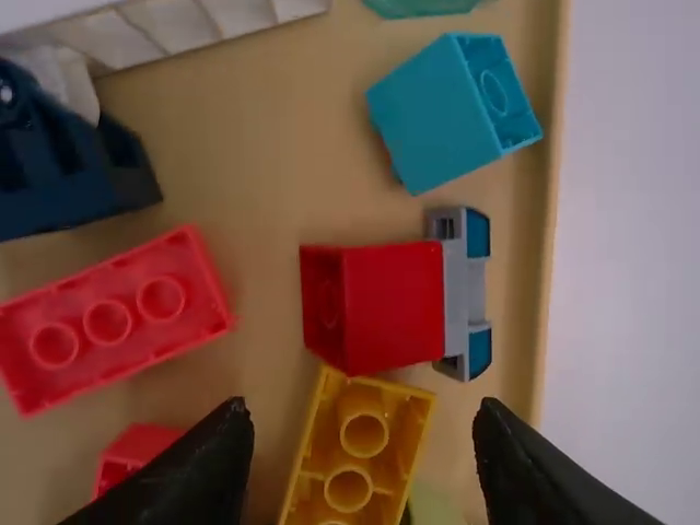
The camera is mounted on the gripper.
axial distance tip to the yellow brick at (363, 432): 1.6 centimetres
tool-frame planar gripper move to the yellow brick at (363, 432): 0.1 centimetres right; 2.0 centimetres down
